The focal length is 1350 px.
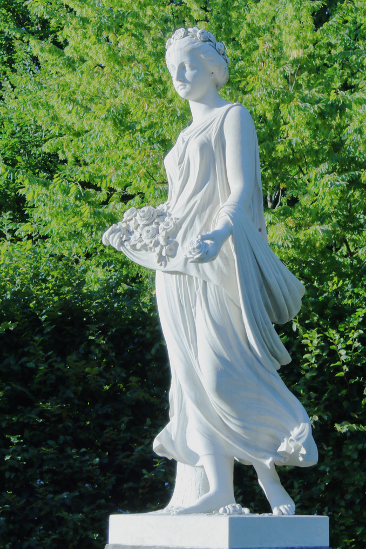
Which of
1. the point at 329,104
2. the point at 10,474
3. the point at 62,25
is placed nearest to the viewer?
the point at 10,474

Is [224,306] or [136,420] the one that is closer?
[224,306]

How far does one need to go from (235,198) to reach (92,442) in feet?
17.8

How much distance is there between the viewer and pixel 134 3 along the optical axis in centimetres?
1811

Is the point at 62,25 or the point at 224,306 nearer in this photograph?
the point at 224,306

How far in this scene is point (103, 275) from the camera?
1696cm

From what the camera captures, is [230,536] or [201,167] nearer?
[230,536]

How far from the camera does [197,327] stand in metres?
6.84

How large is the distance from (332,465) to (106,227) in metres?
7.16

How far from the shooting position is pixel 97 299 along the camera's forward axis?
1285 cm

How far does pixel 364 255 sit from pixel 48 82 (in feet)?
17.7

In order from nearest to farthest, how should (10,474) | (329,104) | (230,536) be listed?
(230,536), (10,474), (329,104)

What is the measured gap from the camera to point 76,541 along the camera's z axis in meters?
10.8

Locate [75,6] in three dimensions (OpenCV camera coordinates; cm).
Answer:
(-153, -380, 1914)

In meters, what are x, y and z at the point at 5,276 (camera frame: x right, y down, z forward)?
(-1.68, 0.02, 12.80)

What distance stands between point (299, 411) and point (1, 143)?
2008cm

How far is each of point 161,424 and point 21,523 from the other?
6.27 feet

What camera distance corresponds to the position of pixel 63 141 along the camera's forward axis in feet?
64.0

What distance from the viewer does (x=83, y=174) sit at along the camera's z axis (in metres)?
18.6

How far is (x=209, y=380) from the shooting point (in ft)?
21.4

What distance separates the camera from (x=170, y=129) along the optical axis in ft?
51.1

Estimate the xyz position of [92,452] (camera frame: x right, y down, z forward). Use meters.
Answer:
(-0.77, 1.50, 11.43)

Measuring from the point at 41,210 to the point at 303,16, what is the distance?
186 inches
